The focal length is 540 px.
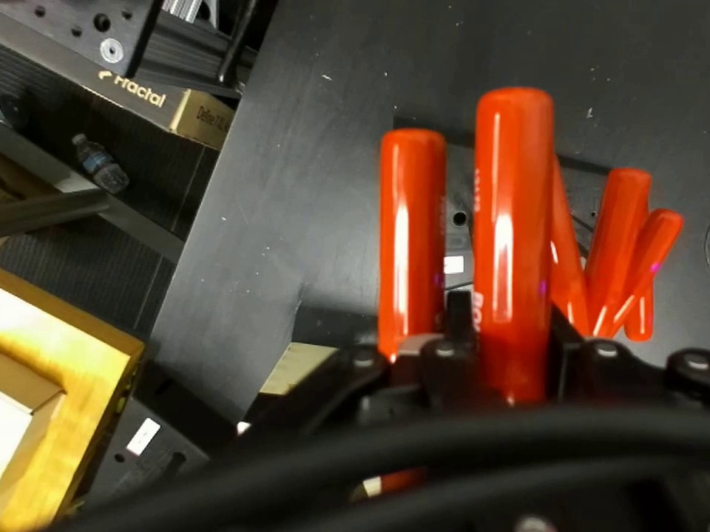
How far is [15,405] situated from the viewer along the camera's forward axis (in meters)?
0.466

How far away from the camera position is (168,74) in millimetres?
439

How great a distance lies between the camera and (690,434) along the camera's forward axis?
0.082 meters

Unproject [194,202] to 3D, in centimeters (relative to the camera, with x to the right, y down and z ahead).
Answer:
(-37.2, -15.0, 130.1)

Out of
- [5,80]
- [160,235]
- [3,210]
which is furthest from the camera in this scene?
[5,80]

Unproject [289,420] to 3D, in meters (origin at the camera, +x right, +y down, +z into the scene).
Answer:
(-0.012, 0.029, 0.102)

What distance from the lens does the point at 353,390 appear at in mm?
112

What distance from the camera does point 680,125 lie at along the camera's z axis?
42.0cm

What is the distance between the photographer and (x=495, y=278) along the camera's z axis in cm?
13.9

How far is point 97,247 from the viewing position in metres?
1.323

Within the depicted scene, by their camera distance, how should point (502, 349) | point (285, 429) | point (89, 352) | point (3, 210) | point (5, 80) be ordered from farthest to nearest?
point (5, 80) > point (3, 210) > point (89, 352) > point (502, 349) > point (285, 429)

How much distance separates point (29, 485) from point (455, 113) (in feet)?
1.702

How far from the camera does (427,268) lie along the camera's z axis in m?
0.157

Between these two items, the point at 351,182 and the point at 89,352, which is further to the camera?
the point at 89,352

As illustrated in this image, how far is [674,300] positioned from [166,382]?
0.461 metres

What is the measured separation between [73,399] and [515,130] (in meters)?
0.497

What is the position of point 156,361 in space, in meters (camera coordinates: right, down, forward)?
(-0.184, 0.090, 0.523)

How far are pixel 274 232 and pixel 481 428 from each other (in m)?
0.412

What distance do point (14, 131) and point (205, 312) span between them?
96.7 centimetres

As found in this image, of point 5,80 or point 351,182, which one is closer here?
point 351,182

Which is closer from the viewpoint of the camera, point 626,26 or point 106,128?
point 626,26

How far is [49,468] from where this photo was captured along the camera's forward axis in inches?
20.79

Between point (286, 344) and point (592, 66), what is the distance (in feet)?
1.154
